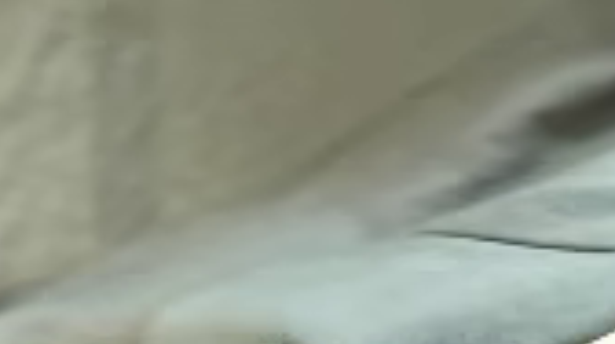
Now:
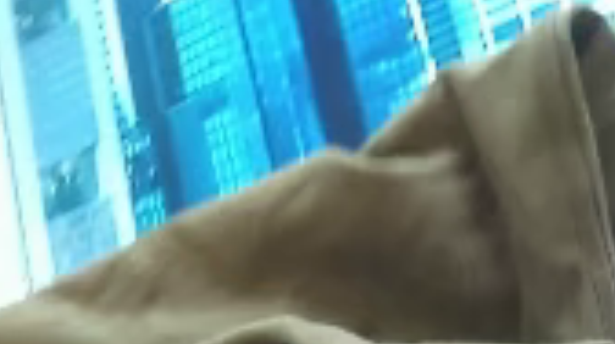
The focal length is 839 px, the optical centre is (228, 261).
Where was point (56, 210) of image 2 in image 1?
out of view
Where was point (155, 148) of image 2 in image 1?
out of view
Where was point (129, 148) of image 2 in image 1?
out of view
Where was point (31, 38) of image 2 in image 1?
out of view
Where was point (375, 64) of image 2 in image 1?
out of view
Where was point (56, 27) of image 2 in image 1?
out of view
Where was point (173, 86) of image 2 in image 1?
out of view
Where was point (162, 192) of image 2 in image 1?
out of view
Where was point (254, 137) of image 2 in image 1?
out of view
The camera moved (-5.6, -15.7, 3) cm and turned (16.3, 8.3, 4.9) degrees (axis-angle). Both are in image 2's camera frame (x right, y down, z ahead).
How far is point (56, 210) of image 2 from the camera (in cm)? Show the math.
In image 1: out of view, so can't triangulate
Depth ≈ 42.9 cm
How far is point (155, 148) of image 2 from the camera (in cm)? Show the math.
In image 1: out of view, so can't triangulate
Depth ≈ 40.2 cm
